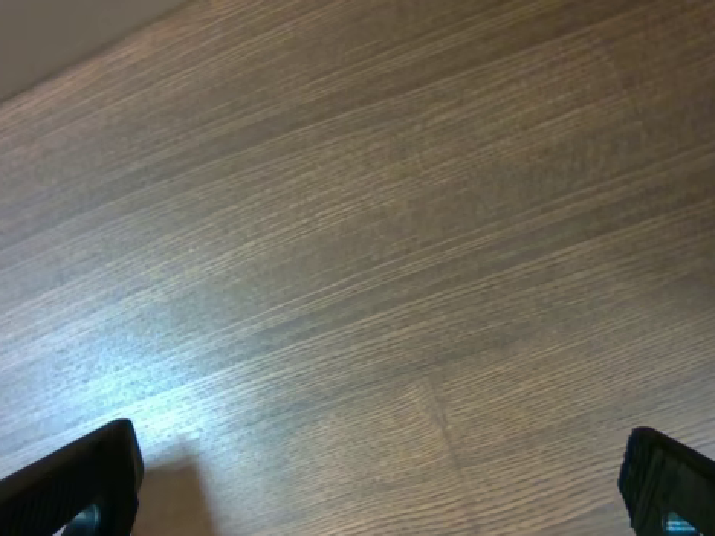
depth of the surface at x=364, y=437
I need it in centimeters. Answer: Approx. 29.4 cm.
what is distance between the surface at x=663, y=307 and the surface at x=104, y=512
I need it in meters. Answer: Approx. 0.277 m.
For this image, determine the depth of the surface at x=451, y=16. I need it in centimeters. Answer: Approx. 30.1 cm.
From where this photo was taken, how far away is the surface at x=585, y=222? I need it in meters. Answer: Approx. 0.275 m.
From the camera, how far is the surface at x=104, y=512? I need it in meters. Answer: Approx. 0.086 m.
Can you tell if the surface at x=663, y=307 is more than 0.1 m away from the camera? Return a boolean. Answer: True
